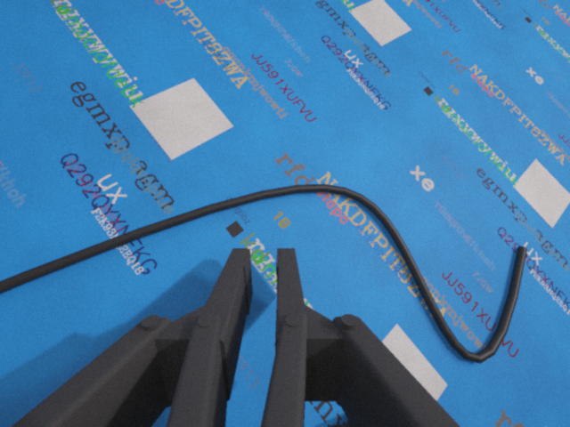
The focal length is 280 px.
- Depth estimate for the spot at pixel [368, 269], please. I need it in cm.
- Estimated at 15.2 centimetres.
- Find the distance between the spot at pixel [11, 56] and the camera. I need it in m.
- Its depth is about 0.143 metres.
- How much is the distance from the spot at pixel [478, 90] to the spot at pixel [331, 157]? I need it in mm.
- Looks like 151 millimetres.
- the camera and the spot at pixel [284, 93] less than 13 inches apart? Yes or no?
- yes
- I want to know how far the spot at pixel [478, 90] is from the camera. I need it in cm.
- I'd estimate 22.2 centimetres.
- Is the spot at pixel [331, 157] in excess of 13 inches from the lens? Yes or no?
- no
